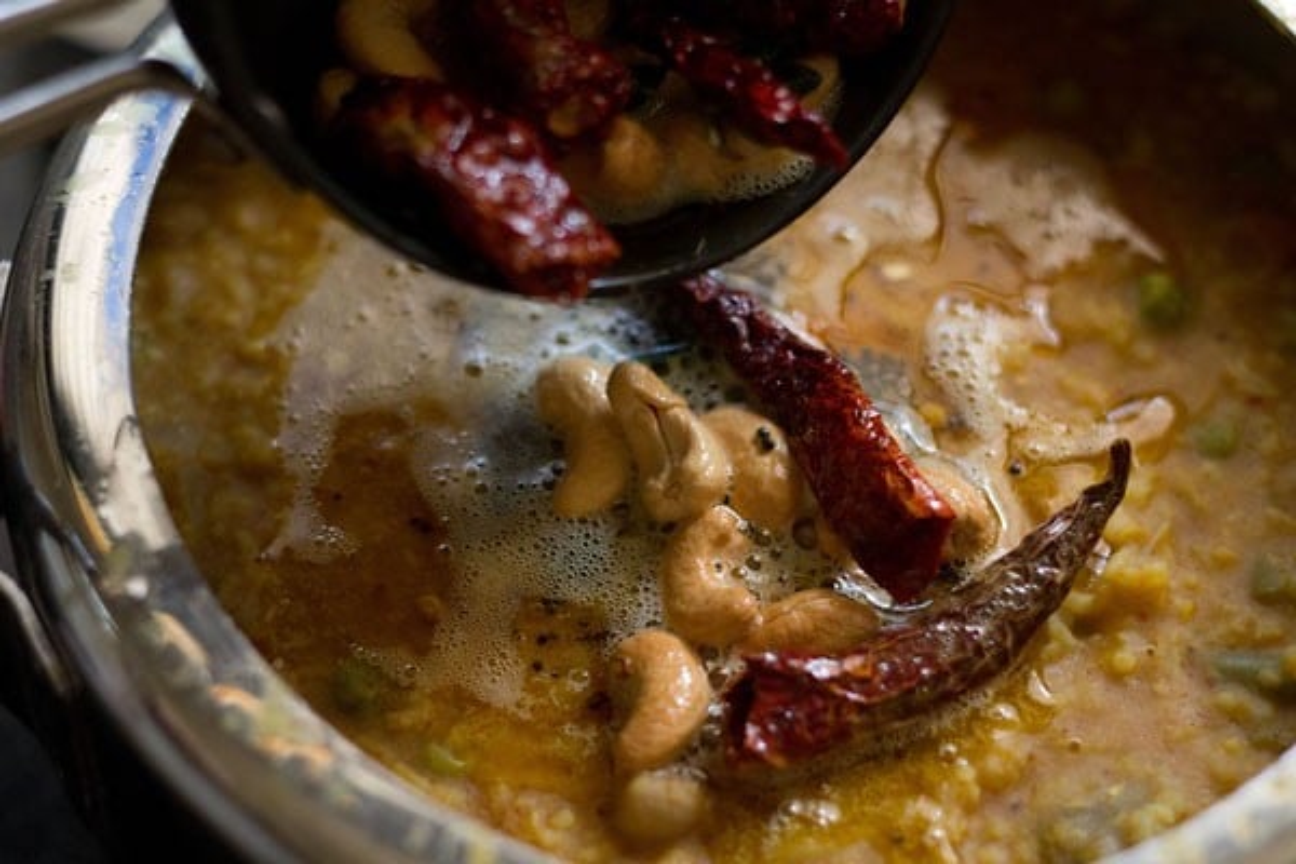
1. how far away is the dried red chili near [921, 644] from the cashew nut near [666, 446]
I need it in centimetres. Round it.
It comes to 4 cm.
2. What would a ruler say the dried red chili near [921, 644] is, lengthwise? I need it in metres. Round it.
Best guess, 0.06 m.
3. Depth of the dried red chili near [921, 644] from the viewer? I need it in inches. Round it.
Looks like 13 in.
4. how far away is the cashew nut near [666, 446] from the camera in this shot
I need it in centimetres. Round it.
The depth is 33 cm.
